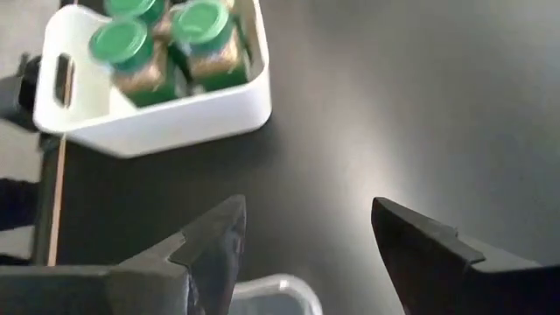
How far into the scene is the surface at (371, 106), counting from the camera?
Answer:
About 29 cm.
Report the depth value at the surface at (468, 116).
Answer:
28 cm or so.
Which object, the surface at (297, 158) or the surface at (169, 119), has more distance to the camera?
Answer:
The surface at (297, 158) is further.
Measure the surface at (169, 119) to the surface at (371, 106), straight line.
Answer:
20 cm
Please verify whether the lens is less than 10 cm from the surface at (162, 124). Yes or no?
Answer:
no
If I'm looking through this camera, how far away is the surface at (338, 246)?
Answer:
The surface at (338, 246) sits about 25 cm away.
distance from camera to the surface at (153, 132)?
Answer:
26 cm, roughly.
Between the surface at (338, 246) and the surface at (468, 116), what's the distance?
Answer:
Straight line: 18 cm.
